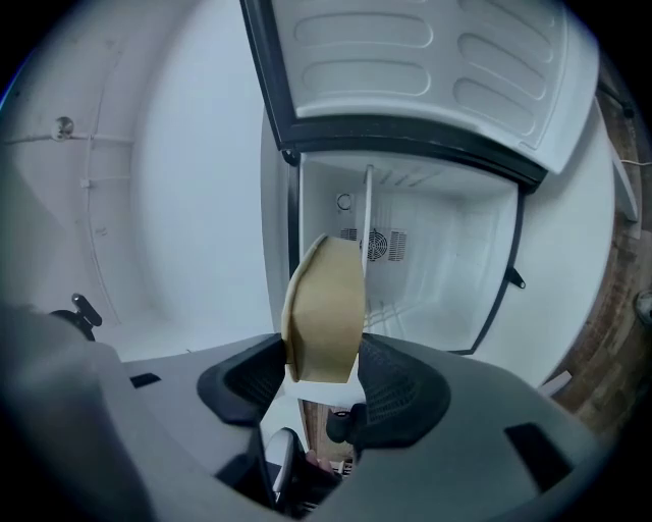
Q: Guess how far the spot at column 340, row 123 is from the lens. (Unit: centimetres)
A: 15.0 centimetres
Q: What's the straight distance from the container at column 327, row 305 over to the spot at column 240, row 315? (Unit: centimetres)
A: 82.1 centimetres
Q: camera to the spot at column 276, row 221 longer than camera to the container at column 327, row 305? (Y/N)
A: Y
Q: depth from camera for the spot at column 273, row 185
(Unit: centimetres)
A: 59.2 centimetres
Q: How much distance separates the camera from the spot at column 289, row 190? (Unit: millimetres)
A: 245 millimetres
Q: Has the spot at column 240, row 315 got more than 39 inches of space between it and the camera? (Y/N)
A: N
